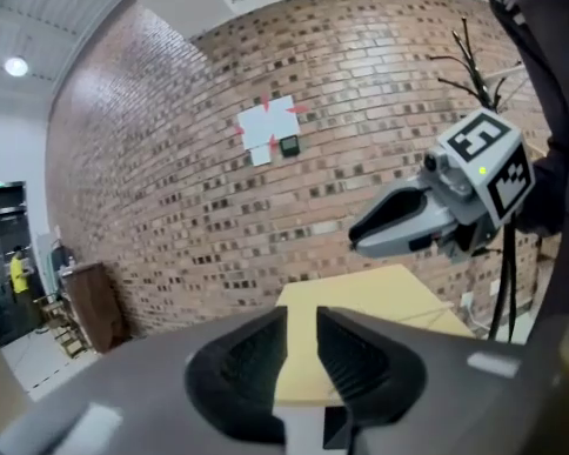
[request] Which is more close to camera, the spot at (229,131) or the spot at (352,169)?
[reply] The spot at (352,169).
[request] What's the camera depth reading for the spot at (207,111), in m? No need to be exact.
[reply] 0.84m.
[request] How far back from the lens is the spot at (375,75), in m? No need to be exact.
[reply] 0.61m.
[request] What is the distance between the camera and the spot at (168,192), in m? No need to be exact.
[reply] 0.99m.
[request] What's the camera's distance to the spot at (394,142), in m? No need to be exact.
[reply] 0.65m.
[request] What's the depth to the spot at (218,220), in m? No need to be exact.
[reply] 0.92m.
